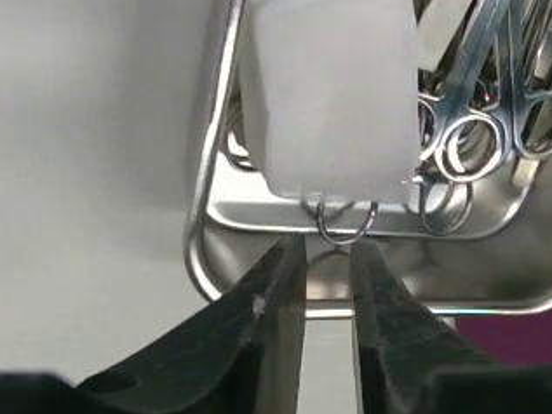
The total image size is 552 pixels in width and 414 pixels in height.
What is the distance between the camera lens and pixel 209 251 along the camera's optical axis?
8.66 inches

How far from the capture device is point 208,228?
9.35 inches

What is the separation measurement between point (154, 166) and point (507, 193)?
0.469 ft

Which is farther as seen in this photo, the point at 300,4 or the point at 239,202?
the point at 239,202

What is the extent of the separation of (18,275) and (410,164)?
133 millimetres

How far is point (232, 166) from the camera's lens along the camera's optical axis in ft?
0.769

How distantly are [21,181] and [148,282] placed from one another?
2.22 inches

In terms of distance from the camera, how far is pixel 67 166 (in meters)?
0.221

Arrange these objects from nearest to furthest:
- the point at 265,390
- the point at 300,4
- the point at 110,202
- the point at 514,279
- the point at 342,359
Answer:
the point at 265,390 < the point at 300,4 < the point at 110,202 < the point at 514,279 < the point at 342,359

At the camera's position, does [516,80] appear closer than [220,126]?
No

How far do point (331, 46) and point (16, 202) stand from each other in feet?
0.363

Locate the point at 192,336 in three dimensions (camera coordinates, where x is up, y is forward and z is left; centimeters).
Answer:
(-1.7, 9.3, 1.1)

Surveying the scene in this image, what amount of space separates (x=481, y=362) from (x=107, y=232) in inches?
6.92

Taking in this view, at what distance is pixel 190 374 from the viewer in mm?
79

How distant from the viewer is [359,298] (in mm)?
105

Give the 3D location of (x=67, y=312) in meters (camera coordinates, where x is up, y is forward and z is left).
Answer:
(-0.036, 0.245, 0.071)

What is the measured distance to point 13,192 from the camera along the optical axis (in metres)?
0.220

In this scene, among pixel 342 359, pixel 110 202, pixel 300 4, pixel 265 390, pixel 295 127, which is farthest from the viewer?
pixel 342 359

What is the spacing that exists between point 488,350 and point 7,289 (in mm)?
207

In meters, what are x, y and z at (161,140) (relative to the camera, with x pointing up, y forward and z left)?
(0.022, 0.225, 0.037)

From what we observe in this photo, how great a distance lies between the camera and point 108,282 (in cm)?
24.4

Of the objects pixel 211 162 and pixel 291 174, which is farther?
pixel 291 174

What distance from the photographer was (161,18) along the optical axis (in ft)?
0.681
